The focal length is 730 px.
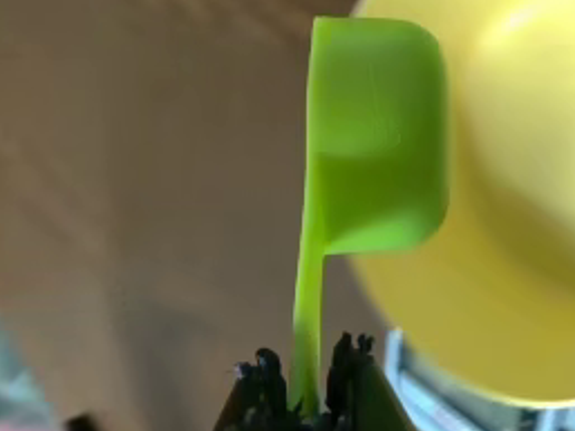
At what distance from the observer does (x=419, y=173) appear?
4.28 inches

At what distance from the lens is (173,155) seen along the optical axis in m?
0.486

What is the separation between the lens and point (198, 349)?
1.599 feet

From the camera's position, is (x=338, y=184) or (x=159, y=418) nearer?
(x=338, y=184)

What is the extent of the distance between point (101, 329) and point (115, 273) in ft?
0.211

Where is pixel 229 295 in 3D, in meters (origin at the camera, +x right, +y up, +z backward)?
(-0.035, -0.048, -0.447)

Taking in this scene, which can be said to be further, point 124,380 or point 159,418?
point 124,380

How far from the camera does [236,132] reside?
16.54 inches

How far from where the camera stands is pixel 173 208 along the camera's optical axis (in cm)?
49.5

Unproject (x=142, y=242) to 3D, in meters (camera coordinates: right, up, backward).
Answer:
(-0.107, -0.019, -0.542)

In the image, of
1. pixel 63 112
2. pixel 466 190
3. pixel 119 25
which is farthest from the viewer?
pixel 63 112

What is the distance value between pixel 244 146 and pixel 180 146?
7.8 centimetres

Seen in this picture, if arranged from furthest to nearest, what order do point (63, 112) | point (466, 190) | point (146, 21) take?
point (63, 112) → point (146, 21) → point (466, 190)

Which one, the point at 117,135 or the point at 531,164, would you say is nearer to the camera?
the point at 531,164

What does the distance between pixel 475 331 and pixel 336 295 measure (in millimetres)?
161

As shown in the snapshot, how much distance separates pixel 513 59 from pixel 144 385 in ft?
1.425

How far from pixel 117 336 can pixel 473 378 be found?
45.2 centimetres

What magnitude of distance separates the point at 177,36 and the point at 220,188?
10.5 cm

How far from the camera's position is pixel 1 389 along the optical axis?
1060 mm

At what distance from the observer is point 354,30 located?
113mm

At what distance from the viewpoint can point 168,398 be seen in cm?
53.5

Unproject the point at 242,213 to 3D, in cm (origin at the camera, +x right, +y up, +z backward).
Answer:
(-2.6, 0.2, -42.4)

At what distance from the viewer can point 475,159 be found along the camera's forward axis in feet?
0.741
